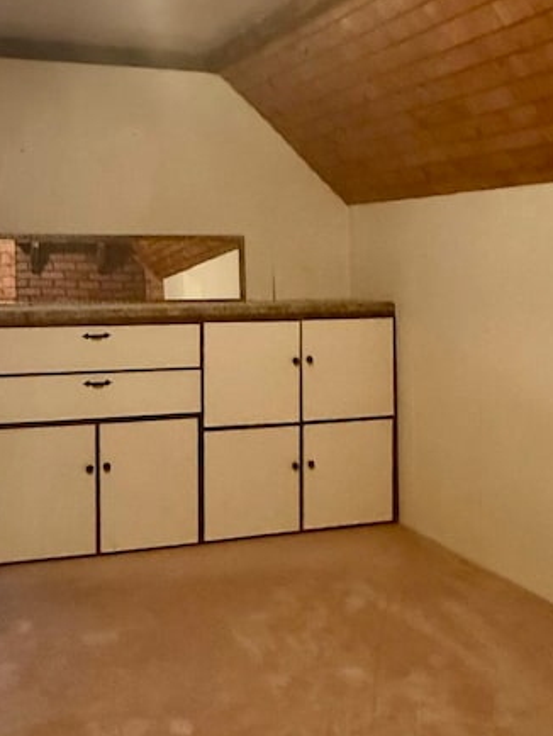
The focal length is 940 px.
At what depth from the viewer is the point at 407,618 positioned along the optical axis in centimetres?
335

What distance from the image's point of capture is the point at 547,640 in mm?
3188

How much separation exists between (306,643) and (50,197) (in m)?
2.35

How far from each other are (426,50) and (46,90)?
1.88m

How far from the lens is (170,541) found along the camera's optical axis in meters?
4.05

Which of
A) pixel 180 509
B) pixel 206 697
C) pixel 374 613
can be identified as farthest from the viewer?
pixel 180 509

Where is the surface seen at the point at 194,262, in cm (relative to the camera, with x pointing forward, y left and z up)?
(458, 41, 53)

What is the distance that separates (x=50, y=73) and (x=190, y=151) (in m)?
0.76

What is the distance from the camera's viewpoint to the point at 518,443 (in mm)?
3646

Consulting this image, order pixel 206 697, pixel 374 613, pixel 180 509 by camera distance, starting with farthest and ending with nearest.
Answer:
pixel 180 509, pixel 374 613, pixel 206 697

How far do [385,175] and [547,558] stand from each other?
5.94 ft

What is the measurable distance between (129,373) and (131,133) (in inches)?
49.2

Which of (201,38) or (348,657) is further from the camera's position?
(201,38)

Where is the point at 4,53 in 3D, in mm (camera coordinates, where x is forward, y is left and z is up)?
(4128, 1241, 1435)

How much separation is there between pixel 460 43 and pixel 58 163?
2.02 m

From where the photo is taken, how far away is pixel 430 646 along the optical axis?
3122 millimetres

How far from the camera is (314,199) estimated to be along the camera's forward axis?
15.7ft

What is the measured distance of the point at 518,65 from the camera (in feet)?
9.80

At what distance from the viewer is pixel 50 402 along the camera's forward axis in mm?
3785

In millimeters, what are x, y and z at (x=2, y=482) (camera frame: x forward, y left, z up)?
(3736, 1107, -460)

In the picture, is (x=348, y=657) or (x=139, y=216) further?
(x=139, y=216)

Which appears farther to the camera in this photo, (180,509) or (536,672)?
(180,509)

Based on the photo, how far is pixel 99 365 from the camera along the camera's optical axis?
3868mm
